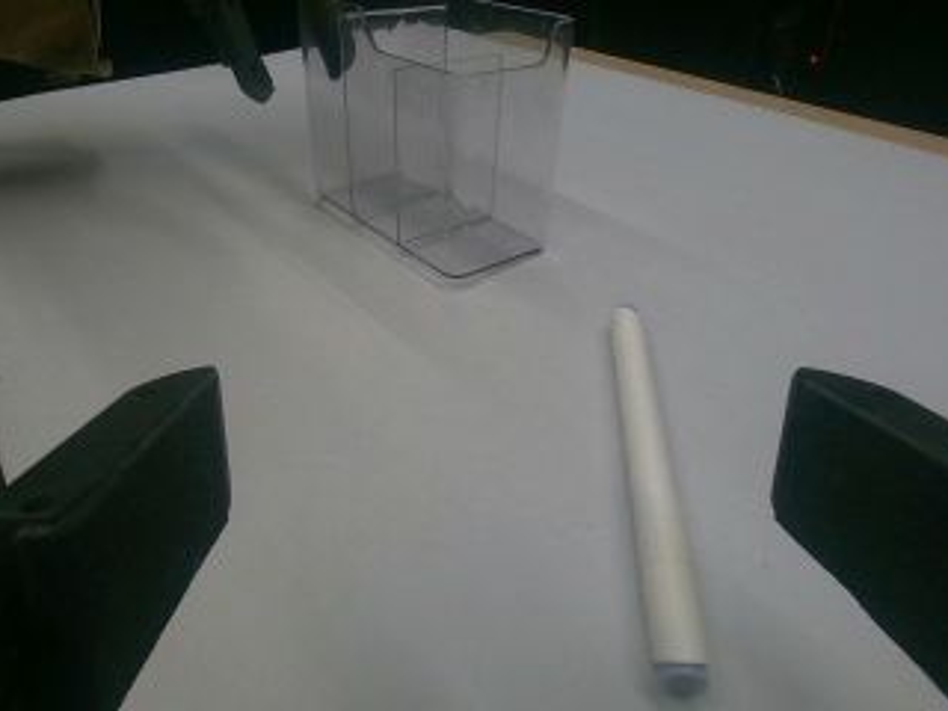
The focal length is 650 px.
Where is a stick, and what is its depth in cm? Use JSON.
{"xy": [656, 502], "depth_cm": 17.3}
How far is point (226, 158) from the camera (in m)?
0.421
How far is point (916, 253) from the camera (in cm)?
29.8
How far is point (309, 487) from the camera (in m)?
0.196
